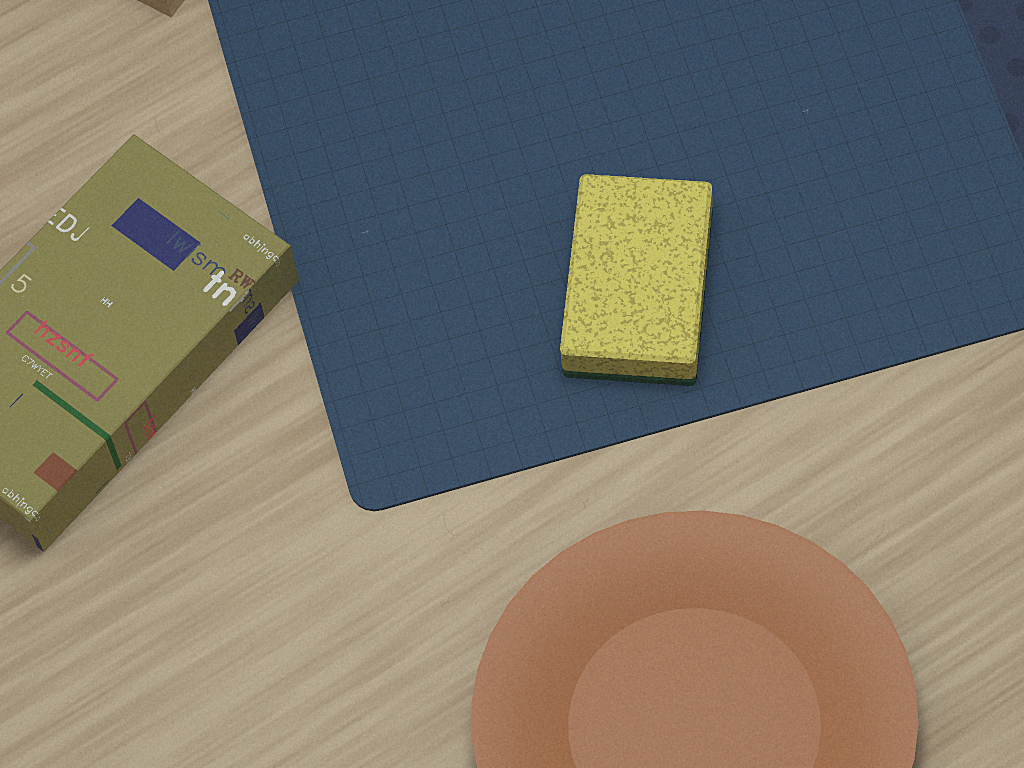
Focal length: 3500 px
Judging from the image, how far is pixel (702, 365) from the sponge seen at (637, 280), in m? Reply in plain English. That's roughly 0.05 metres.
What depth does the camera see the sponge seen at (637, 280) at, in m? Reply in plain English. The camera is 1.62 metres from the sponge seen at (637, 280).
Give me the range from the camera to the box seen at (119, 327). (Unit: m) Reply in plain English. Approximately 1.62 metres.
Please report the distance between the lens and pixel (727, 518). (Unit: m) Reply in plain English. Pixel (727, 518) sits about 1.58 metres away.
